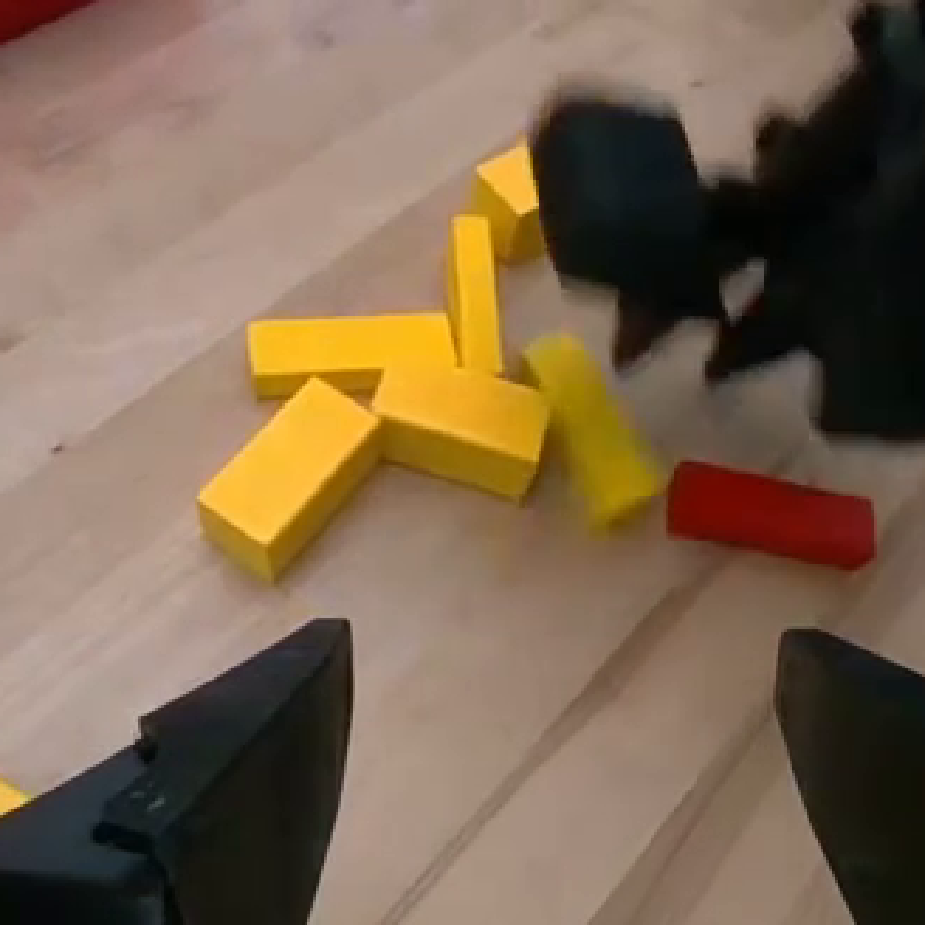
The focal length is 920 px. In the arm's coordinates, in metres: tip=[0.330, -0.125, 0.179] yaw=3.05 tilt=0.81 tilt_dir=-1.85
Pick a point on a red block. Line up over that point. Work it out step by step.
Red block: at (737, 509)
Where the gripper would land: (393, 844)
Gap right in the picture ≈ 0.119 m
Gap up in the picture ≈ 0.116 m
Picture right, in the arm's axes = (cos(yaw), sin(yaw)) = (cos(3.05), sin(3.05)) = (-0.996, 0.091)
Picture up, in the arm's axes = (-sin(yaw), cos(yaw)) = (-0.091, -0.996)
Move = gap right * picture right + gap up * picture up = 0.119 * (-0.996, 0.091) + 0.116 * (-0.091, -0.996) = (-0.129, -0.105) m
Goal = tip + move = (0.330, -0.125) + (-0.129, -0.105) = (0.201, -0.230) m
Length of the move = sqrt((-0.129)^2 + (-0.105)^2) = 0.166 m
Lined up before the move (within 0.02 m)? 0.166 >= 0.02, so no
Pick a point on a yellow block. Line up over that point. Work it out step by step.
Yellow block: at (266, 506)
Where the gripper would land: (393, 844)
Gap right in the picture ≈ -0.047 m
Gap up in the picture ≈ 0.099 m
Picture right, in the arm's axes = (cos(yaw), sin(yaw)) = (cos(3.05), sin(3.05)) = (-0.996, 0.091)
Picture up, in the arm's axes = (-sin(yaw), cos(yaw)) = (-0.091, -0.996)
Move = gap right * picture right + gap up * picture up = -0.047 * (-0.996, 0.091) + 0.099 * (-0.091, -0.996) = (0.038, -0.103) m
Goal = tip + move = (0.330, -0.125) + (0.038, -0.103) = (0.368, -0.228) m
Length of the move = sqrt(0.038^2 + (-0.103)^2) = 0.110 m
Lined up before the move (within 0.02 m)? 0.110 >= 0.02, so no
